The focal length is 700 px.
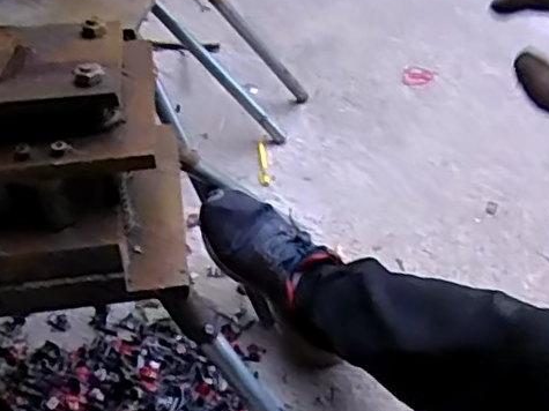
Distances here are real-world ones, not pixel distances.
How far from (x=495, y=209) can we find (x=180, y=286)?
0.705 meters

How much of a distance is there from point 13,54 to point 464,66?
1.145m

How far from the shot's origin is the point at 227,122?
143.1 centimetres

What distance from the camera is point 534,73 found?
425 millimetres

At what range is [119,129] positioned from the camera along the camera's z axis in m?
0.617

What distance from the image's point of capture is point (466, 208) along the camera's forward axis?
3.908ft

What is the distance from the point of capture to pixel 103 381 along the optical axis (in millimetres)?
910

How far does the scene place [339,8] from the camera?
1.793 m

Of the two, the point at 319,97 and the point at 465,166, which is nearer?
the point at 465,166

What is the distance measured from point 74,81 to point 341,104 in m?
0.916

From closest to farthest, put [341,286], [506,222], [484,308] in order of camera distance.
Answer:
[484,308] < [341,286] < [506,222]

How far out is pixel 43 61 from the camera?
624 mm

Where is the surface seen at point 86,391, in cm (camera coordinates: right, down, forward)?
(-23.7, 23.5, 89.7)

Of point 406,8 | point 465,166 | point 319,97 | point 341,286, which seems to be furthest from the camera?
point 406,8

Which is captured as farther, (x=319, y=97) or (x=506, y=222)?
(x=319, y=97)

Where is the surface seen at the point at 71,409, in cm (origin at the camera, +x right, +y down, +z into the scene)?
(-25.1, 25.0, 87.7)

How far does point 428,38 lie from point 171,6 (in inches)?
25.42

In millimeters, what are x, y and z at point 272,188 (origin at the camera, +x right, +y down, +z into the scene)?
(-4, -30, 1247)

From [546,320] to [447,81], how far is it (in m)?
1.042

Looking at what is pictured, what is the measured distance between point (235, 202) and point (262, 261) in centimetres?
9.0

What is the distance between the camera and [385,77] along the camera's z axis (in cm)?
151.6

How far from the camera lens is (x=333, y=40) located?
166.3cm

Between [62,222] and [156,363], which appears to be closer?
[62,222]
